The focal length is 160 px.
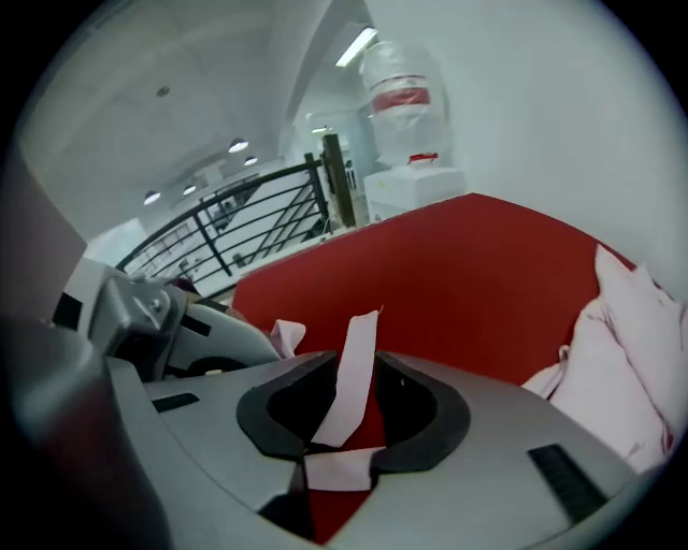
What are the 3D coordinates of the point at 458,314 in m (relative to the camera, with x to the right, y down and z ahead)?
(0.111, 0.043, 0.147)

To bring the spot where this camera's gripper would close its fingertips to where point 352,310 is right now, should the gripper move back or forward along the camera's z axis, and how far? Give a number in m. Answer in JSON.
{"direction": "forward", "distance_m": 0.075}

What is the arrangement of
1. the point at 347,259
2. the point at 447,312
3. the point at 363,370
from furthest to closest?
the point at 347,259, the point at 447,312, the point at 363,370

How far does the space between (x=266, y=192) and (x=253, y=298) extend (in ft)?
8.220

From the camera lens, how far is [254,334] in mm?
77

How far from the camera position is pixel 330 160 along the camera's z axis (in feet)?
5.129

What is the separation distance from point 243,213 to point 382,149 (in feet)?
7.496

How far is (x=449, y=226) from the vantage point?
305 millimetres

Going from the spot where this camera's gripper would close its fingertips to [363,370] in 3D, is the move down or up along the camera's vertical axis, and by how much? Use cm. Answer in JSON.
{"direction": "down", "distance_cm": 3.1}

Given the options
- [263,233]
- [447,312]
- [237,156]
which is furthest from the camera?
[237,156]

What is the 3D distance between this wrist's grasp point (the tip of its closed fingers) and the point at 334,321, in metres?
0.067

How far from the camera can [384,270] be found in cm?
23.0

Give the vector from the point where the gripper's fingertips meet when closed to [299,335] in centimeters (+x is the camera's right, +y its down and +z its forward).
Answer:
(-4.7, 1.3, 5.1)

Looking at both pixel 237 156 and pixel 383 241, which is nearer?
pixel 383 241

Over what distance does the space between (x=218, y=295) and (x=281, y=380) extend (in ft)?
7.992

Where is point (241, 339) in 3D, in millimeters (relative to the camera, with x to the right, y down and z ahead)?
(-58, 36, 73)

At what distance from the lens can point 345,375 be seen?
0.125 meters

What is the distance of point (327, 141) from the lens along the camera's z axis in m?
1.440

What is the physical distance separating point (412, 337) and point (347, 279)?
0.118 metres

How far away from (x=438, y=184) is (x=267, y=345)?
577 millimetres

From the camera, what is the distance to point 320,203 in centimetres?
206.0

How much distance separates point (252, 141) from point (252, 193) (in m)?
3.063

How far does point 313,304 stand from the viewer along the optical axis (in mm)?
201

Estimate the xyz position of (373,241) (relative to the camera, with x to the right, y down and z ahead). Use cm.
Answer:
(4.3, -6.0, 30.7)

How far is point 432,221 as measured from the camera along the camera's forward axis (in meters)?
0.334

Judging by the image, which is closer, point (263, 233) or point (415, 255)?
point (415, 255)
